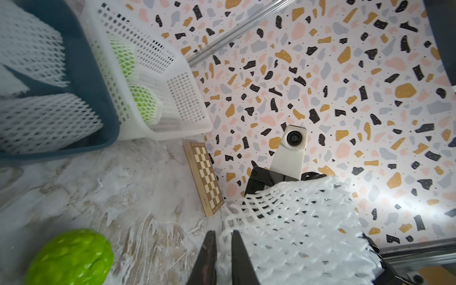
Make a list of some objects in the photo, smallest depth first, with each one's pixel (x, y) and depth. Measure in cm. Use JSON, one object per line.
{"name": "green ball", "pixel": [79, 257], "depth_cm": 16.5}
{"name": "dark blue bin", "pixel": [84, 74], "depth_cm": 25.4}
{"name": "white plastic basket", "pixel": [163, 69], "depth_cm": 51.2}
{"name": "wooden chessboard", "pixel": [211, 197], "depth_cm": 54.0}

